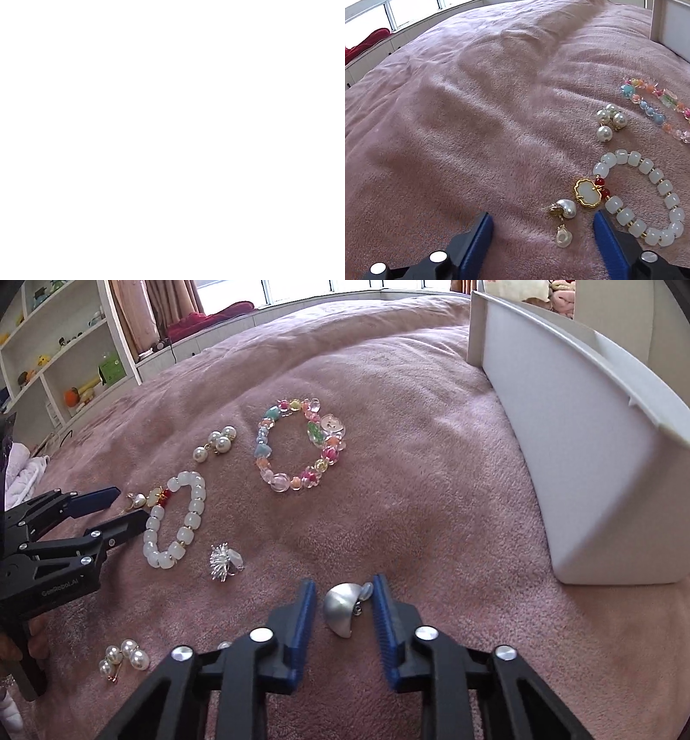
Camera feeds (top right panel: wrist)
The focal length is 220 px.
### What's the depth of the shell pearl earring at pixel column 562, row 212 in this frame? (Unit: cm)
11.1 cm

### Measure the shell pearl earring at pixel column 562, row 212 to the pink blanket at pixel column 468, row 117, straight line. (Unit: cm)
11.1 cm

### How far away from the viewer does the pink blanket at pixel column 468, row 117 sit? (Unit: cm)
17.9 cm

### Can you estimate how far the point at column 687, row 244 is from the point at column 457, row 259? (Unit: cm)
12.7 cm

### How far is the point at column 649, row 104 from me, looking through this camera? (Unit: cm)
16.7 cm

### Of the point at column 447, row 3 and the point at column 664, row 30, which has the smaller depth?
the point at column 664, row 30

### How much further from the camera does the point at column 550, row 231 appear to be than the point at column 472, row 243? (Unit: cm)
2.2 cm

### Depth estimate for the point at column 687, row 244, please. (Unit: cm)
8.6 cm

